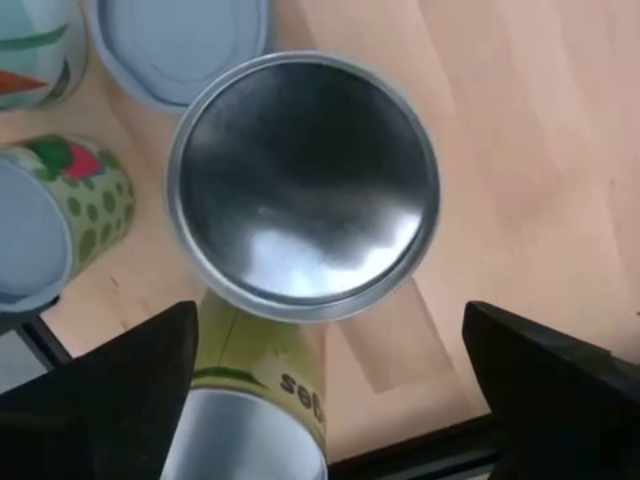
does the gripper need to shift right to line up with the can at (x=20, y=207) no
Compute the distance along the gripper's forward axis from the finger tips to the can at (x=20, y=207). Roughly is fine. 0.06 meters
